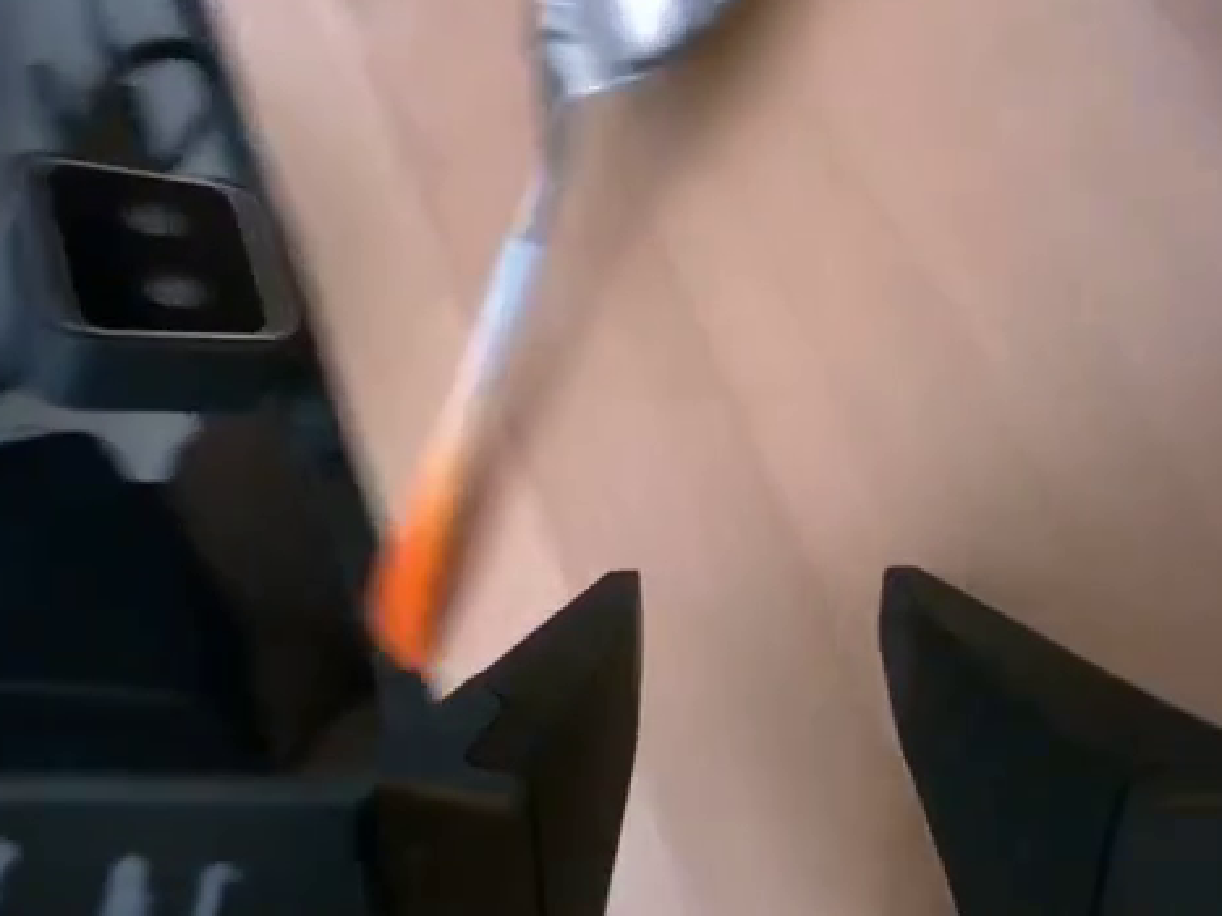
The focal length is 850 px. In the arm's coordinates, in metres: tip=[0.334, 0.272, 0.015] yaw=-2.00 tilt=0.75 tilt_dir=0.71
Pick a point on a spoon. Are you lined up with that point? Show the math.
Spoon: at (611, 24)
Spot straight below the gripper: (814, 582)
Offset right in the picture ≈ -0.034 m
Offset up in the picture ≈ 0.084 m
Picture right, in the arm's axes = (cos(yaw), sin(yaw)) = (cos(-2.00), sin(-2.00)) = (-0.416, -0.909)
Picture up, in the arm's axes = (-sin(yaw), cos(yaw)) = (0.909, -0.416)
Move = offset right · picture right + offset up · picture up = -0.034 · (-0.416, -0.909) + 0.084 · (0.909, -0.416) = (0.091, -0.004) m
Target = tip + move = (0.334, 0.272) + (0.091, -0.004) = (0.425, 0.268) m
Length of the move = √(0.091² + (-0.004)²) = 0.091 m
Lined up (within 0.02 m)? 0.091 ≥ 0.02, so no
